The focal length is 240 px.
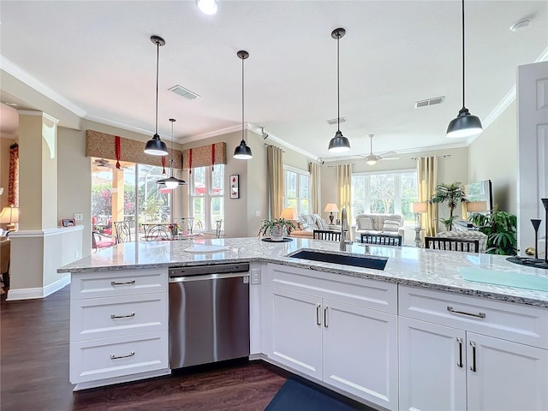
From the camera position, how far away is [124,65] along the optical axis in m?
2.90

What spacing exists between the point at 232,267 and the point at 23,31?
119 inches

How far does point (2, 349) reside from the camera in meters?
2.30

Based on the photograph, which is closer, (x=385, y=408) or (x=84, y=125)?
(x=385, y=408)

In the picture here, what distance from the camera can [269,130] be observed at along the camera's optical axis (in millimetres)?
5547

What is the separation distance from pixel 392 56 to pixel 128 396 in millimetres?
4017

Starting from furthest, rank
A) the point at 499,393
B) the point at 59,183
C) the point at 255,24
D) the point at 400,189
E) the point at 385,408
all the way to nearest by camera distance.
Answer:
the point at 400,189, the point at 59,183, the point at 255,24, the point at 385,408, the point at 499,393

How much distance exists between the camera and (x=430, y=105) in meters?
4.17

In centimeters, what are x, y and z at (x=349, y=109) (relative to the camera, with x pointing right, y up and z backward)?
(134, 170, -430)

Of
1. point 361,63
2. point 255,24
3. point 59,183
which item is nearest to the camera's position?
point 255,24

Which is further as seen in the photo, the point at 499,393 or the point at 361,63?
the point at 361,63

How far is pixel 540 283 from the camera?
1268 mm

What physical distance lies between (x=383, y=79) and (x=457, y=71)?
889mm

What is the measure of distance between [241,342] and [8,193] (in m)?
6.58

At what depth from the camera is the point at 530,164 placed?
1918 millimetres

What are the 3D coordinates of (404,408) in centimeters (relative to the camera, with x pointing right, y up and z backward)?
(77, -119, -143)

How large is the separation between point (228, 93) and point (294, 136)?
268cm

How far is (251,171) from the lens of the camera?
17.2 ft

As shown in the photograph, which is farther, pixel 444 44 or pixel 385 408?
pixel 444 44

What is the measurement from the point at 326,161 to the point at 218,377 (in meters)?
7.87

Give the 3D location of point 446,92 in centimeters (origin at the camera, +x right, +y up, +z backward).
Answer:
(260, 171, -367)

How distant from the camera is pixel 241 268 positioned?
80.3 inches

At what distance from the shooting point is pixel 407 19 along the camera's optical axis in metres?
2.20
